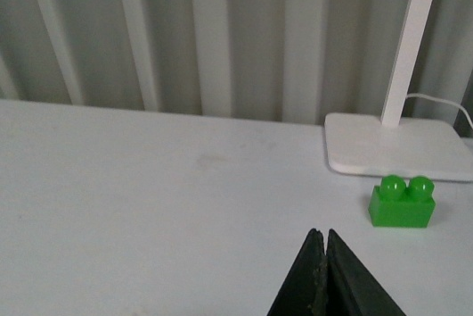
In this image, is the block at (x=396, y=205) narrower than 4cm? Answer: no
what depth is the block at (x=396, y=205) at
Give it in centimeters. Answer: 39.2cm
